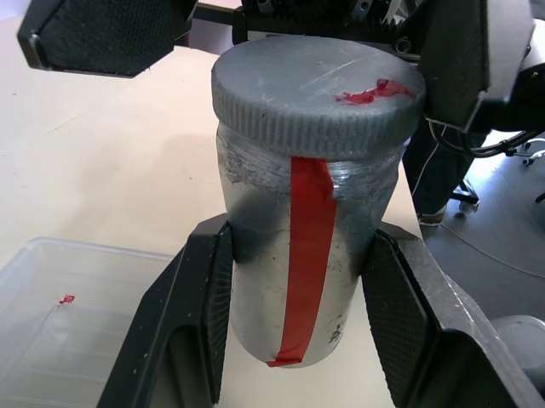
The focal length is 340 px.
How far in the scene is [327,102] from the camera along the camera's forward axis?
2.41 inches

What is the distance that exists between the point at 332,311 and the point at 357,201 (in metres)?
0.038

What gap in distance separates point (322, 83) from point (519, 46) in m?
0.033

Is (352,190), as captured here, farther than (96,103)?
No

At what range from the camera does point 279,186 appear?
0.067m

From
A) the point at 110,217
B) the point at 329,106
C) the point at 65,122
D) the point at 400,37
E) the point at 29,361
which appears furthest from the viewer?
the point at 65,122

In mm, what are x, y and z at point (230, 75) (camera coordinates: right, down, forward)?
(-9, -26, 69)

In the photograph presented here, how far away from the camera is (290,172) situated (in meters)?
0.065

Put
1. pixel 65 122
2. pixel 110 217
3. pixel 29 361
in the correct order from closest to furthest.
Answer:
pixel 29 361 < pixel 110 217 < pixel 65 122

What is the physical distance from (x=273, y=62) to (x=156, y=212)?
20.4 cm

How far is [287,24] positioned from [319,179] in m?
0.067

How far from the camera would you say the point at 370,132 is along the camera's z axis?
0.060m

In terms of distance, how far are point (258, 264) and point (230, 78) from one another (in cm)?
4.3

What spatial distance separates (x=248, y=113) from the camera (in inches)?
2.44

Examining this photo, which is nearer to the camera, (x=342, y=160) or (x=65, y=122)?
(x=342, y=160)

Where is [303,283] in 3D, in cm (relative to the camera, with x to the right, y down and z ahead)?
(0.7, 1.9, 8.1)

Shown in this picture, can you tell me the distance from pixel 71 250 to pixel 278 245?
190 mm

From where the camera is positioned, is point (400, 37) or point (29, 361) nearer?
point (400, 37)

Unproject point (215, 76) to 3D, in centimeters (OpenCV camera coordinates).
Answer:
(-1.2, -2.6, 6.9)

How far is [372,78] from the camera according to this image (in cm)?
7.0

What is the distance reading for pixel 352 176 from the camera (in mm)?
65

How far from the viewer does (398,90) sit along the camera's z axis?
65 millimetres

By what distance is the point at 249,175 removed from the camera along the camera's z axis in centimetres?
6.9
